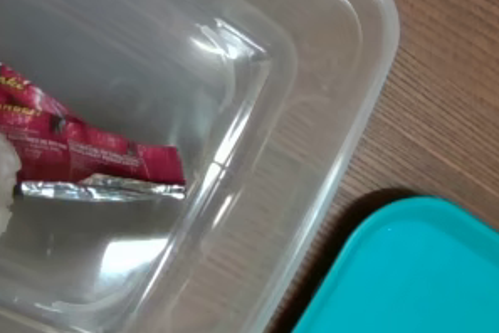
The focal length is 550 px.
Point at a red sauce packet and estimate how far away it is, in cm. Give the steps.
Location: (86, 165)
Edge pixels: (42, 196), (80, 117)
Span in pixels = sqrt((80 - 42)^2 + (196 - 117)^2) = 88 px
True span ≈ 3.5 cm
Distance = focal length * true span / span in pixels = 550 * 3.5 / 88 = 21.9 cm
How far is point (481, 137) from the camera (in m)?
0.309
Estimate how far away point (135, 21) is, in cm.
25.0
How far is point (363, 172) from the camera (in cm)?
29.1
